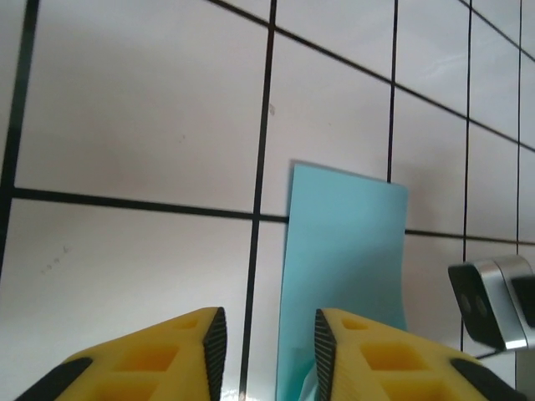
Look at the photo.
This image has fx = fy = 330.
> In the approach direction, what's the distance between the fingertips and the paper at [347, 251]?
9.5 centimeters.
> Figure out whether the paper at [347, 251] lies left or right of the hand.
Right.
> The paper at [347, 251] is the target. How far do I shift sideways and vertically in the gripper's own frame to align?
4.6 centimeters to the right, then 4.1 centimeters down.
